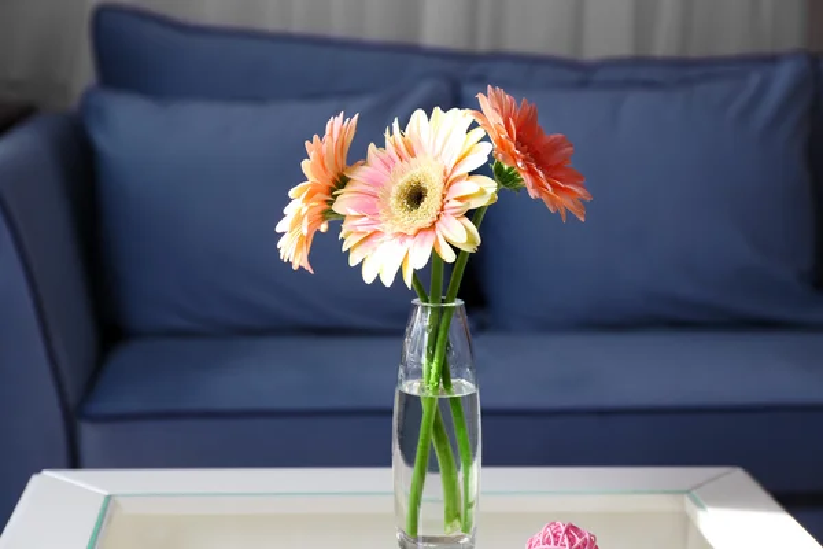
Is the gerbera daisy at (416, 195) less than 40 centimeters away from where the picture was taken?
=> no
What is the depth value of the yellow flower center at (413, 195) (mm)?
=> 983
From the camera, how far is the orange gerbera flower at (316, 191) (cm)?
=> 100.7
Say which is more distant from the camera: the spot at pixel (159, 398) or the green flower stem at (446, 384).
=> spot at pixel (159, 398)
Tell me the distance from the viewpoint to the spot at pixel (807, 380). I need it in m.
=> 1.539
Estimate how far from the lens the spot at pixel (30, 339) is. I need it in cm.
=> 149.2
